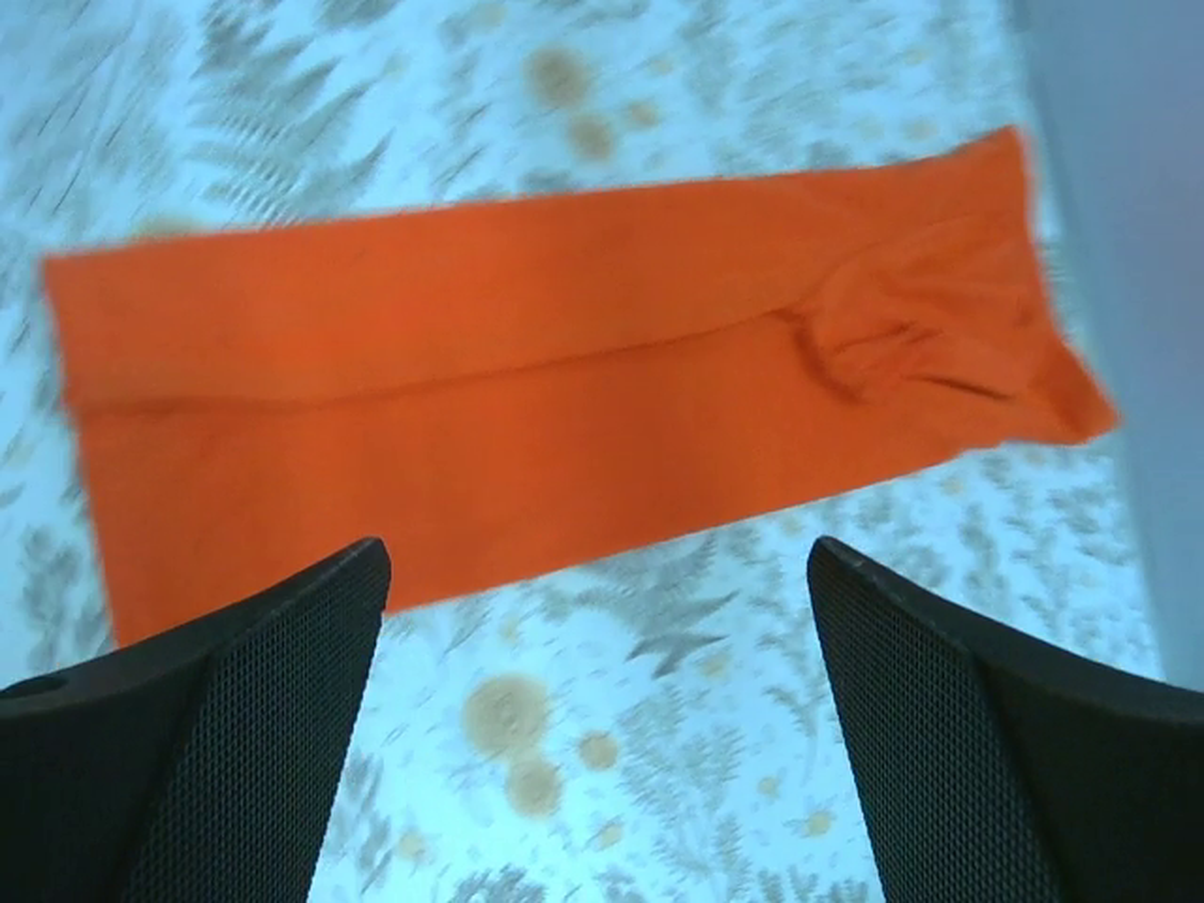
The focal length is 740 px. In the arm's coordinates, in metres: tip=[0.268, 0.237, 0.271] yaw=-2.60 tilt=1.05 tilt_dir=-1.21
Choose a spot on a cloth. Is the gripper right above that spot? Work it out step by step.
Cloth: at (516, 390)
Going straight down, the gripper lands at: (456, 563)
Gap right in the image ≈ 0.028 m
Gap up in the image ≈ 0.094 m
Image right, in the arm's axes = (cos(yaw), sin(yaw)) = (cos(-2.60), sin(-2.60)) = (-0.857, -0.516)
Image up, in the arm's axes = (-sin(yaw), cos(yaw)) = (0.516, -0.857)
Move = gap right * image right + gap up * image up = 0.028 * (-0.857, -0.516) + 0.094 * (0.516, -0.857) = (0.025, -0.095) m
Goal = tip + move = (0.268, 0.237) + (0.025, -0.095) = (0.293, 0.142) m
Length of the move = sqrt(0.025^2 + (-0.095)^2) = 0.098 m
Lined up (within 0.02 m)? 0.098 >= 0.02, so no
